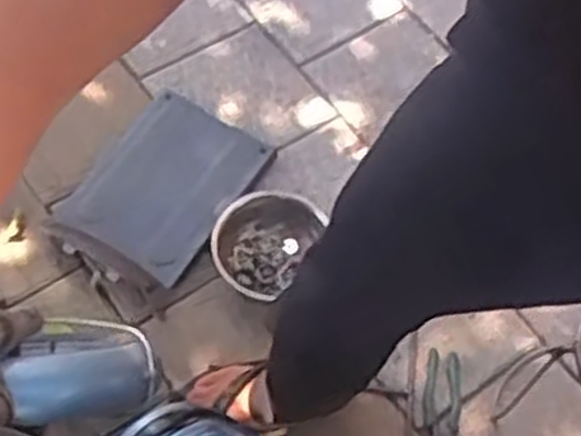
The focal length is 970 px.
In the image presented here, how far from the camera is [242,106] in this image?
1615 millimetres

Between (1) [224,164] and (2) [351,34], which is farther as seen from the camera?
(2) [351,34]

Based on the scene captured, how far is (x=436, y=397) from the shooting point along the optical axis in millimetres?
1388

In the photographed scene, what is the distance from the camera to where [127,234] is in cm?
143.7

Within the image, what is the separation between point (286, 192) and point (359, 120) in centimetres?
19.8

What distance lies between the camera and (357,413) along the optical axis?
136.4 centimetres

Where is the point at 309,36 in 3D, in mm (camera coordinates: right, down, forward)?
(33, -318, 1700)

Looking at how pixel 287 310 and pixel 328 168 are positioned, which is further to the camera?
pixel 328 168

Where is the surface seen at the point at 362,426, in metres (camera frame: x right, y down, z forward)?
(0.101, 0.291, 1.356)

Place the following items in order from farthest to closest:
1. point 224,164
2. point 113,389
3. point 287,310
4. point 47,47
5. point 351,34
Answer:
point 351,34, point 224,164, point 113,389, point 287,310, point 47,47

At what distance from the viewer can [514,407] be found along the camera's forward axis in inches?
54.09

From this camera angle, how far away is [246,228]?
148.9cm

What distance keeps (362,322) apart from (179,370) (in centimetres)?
56.6

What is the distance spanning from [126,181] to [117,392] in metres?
0.468

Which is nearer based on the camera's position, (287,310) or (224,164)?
(287,310)

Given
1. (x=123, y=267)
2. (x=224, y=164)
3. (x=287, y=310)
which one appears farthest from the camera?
(x=224, y=164)

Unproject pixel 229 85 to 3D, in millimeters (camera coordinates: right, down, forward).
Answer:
(-102, -221, 1618)

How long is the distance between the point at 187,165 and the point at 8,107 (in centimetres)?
113.7

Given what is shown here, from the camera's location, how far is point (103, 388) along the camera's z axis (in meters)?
1.062

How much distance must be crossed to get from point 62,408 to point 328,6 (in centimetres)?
95.8

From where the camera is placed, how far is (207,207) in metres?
1.501

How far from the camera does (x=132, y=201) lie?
1463 millimetres

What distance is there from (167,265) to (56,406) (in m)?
0.423
